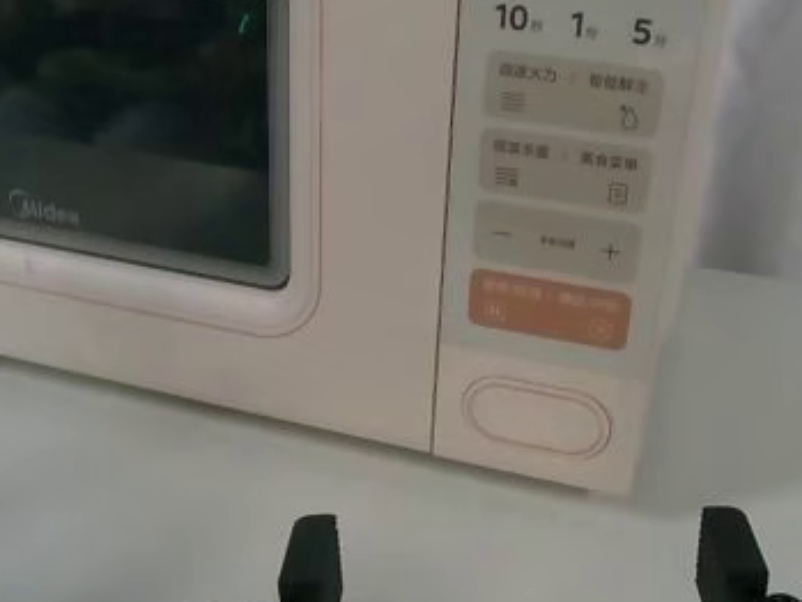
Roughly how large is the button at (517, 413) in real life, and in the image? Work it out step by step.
Actual size ~ 5.7 cm
Edges: (462, 403), (609, 431)
Apparent size = sqrt((609 - 462)**2 + (431 - 403)**2) = 150 px
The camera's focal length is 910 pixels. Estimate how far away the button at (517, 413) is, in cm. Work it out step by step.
Distance = focal length * actual size / apparent size = 910 * 5.7 / 150 = 34.6 cm
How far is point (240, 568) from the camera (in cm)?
31.7
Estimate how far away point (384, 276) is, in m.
0.339
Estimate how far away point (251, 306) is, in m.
0.362
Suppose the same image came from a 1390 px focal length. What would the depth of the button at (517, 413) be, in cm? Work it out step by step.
Distance = focal length * actual size / apparent size = 1390 * 5.7 / 150 = 52.8 cm
